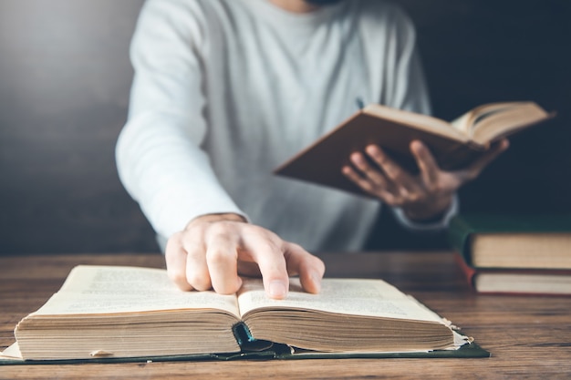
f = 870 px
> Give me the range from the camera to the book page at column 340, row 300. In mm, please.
~582 millimeters
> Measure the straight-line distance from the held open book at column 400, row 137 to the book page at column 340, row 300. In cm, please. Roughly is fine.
~23 centimeters
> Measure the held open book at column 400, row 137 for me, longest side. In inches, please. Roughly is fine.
~10 inches
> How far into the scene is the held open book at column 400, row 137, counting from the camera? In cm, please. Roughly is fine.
~77 centimeters
